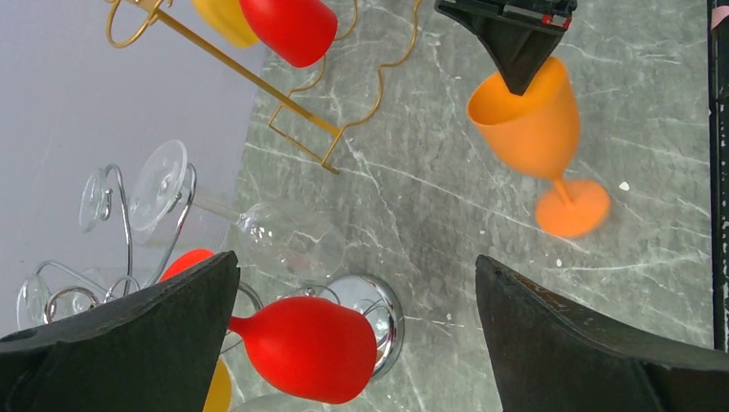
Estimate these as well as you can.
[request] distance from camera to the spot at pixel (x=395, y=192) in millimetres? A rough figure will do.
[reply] The spot at pixel (x=395, y=192) is at a depth of 592 mm.
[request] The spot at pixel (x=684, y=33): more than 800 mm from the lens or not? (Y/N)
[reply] N
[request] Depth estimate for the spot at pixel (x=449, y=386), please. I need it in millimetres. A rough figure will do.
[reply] The z-distance from the camera to the spot at pixel (x=449, y=386) is 479 mm.
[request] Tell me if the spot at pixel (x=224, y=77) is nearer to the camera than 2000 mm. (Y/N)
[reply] Y
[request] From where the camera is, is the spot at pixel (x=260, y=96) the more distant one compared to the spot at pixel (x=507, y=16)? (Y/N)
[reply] Y
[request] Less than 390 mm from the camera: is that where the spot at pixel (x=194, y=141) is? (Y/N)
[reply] N
